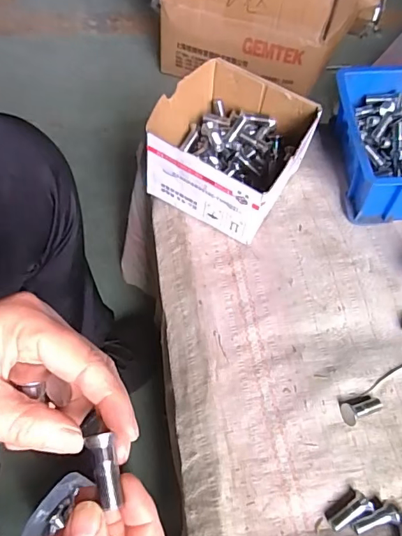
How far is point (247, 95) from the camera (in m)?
0.45
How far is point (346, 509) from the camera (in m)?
0.36
